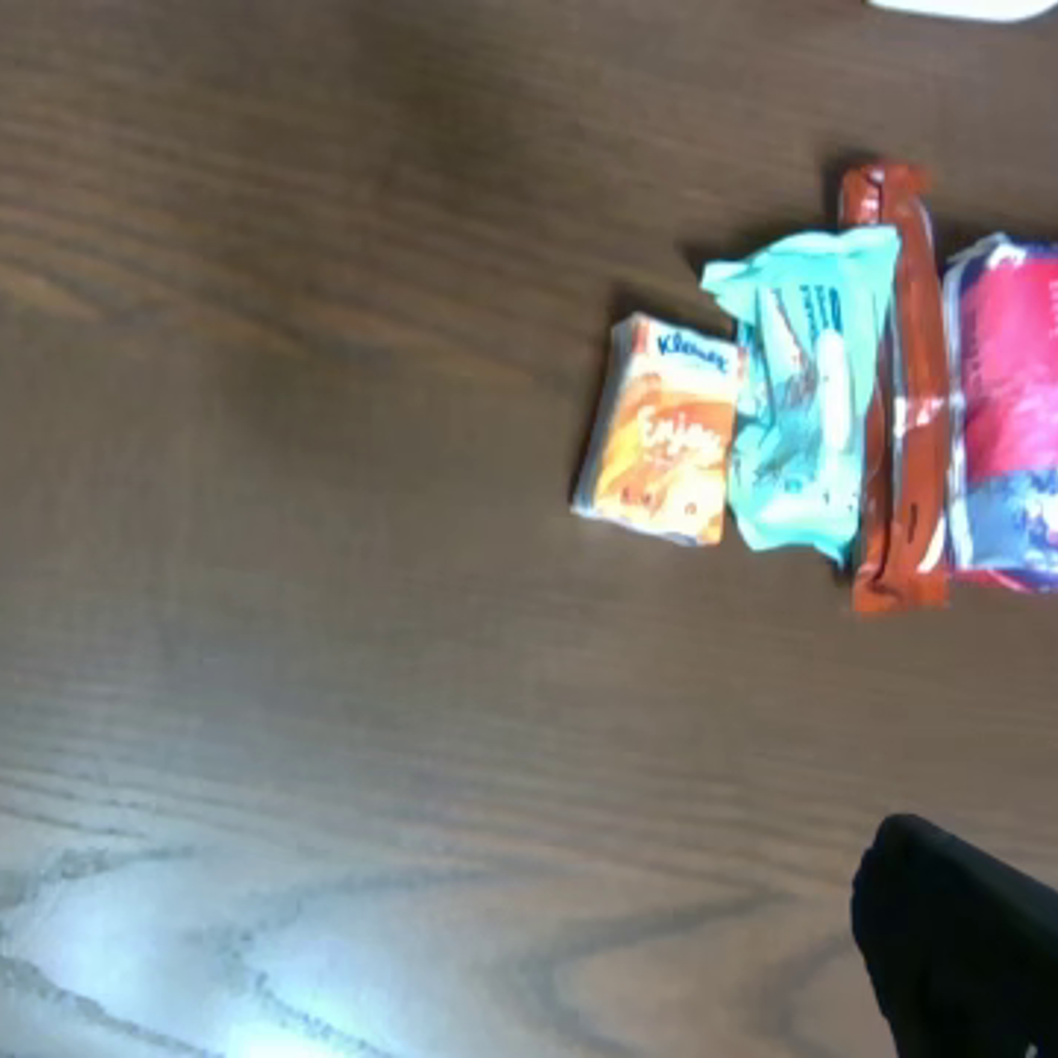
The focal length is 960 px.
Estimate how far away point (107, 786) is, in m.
0.33
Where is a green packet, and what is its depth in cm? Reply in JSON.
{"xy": [806, 295], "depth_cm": 33.7}
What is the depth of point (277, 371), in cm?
35.0
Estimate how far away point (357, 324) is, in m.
0.35
